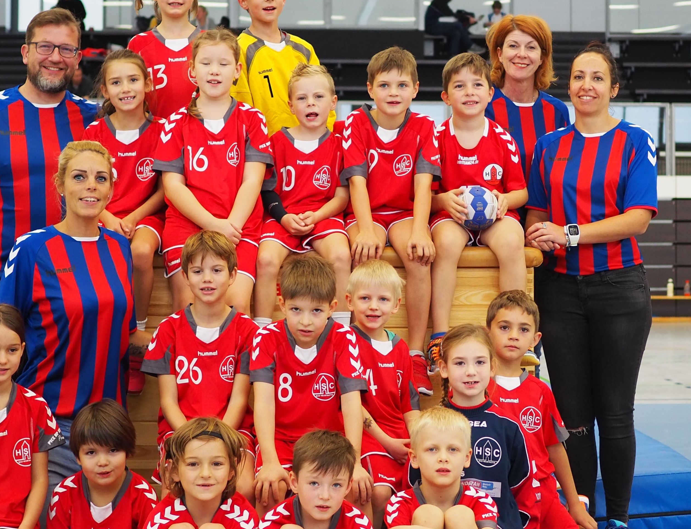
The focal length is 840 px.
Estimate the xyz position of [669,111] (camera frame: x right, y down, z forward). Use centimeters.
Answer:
(462, -219, 1223)

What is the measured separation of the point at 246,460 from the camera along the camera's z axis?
2992 mm

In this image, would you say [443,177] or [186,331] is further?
[443,177]

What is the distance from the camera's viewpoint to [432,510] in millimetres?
2623

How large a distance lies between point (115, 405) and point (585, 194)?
2037mm

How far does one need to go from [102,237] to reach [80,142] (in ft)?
1.22

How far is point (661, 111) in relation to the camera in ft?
39.9

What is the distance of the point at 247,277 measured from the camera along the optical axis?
3.46 m

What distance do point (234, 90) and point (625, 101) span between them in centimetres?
1147

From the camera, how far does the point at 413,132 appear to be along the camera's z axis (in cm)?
379

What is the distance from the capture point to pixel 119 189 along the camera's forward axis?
372 centimetres

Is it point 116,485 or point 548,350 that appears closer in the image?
point 116,485

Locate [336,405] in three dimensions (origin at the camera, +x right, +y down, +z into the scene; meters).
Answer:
(-0.03, 0.52, 3.08)

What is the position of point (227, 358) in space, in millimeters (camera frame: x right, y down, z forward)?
(-443, 354, 3109)

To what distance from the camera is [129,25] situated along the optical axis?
542 inches

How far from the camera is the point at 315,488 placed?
2610 mm

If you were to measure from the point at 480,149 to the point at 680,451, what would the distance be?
256cm

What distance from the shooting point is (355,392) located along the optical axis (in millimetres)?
2986

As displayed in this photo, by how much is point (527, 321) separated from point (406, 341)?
0.67 metres

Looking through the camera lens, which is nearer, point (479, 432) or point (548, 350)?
point (479, 432)

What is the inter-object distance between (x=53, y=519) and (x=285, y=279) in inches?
45.6
